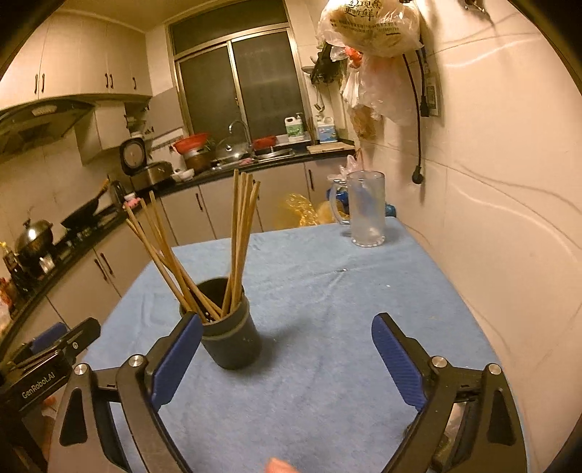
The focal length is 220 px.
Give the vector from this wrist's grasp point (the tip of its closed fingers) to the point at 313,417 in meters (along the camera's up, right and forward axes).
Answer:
(-0.145, 0.029, 0.064)

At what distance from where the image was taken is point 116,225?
3.331 ft

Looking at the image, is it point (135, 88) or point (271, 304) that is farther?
point (135, 88)

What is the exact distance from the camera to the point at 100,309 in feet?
2.69

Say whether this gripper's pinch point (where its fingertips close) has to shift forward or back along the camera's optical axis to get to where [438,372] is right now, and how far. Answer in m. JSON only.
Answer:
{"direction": "back", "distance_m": 0.074}

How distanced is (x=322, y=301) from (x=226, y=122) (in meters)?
1.98

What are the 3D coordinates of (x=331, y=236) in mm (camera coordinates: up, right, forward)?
(35, 108, 525)

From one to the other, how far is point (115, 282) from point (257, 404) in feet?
3.87

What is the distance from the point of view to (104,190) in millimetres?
972

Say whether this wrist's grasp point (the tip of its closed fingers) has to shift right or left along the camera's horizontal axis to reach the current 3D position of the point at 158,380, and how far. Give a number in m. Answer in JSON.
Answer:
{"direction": "left", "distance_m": 0.049}

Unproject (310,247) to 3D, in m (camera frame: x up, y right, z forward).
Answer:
(0.007, 0.053, 0.498)

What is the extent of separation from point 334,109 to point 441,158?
132.8 cm

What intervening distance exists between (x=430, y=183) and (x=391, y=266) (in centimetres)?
34.3

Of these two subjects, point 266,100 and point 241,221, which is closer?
point 241,221

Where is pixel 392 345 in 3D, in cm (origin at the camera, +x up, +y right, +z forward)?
(-3.9, 4.5, 8.0)

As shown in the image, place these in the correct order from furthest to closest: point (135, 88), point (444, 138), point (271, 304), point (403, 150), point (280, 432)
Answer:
point (135, 88) → point (403, 150) → point (444, 138) → point (271, 304) → point (280, 432)

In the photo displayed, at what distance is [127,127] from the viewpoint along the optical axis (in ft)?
4.23

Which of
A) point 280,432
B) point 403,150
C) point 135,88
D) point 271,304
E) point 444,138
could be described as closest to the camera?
point 280,432

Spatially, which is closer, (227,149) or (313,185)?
(313,185)

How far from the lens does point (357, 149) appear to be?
48.13 inches

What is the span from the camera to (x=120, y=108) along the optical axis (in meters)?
1.15

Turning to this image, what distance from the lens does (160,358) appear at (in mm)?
72

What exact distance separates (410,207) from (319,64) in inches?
41.78

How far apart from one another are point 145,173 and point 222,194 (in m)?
0.65

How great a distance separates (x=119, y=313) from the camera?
39.1 cm

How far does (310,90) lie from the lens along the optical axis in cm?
149.7

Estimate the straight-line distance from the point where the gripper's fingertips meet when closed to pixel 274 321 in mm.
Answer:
216
